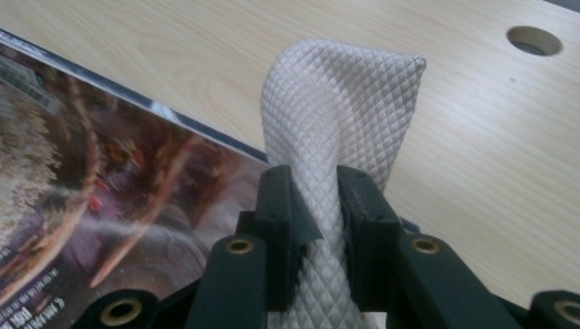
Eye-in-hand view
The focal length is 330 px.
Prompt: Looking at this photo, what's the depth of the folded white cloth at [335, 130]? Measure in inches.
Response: 4.3

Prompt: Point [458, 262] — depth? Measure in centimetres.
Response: 6.4

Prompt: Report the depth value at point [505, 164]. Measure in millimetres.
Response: 240

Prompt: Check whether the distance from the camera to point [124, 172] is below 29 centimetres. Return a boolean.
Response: true

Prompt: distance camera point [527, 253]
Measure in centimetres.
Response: 20.1

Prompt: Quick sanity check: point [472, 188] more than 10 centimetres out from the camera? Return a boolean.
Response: true

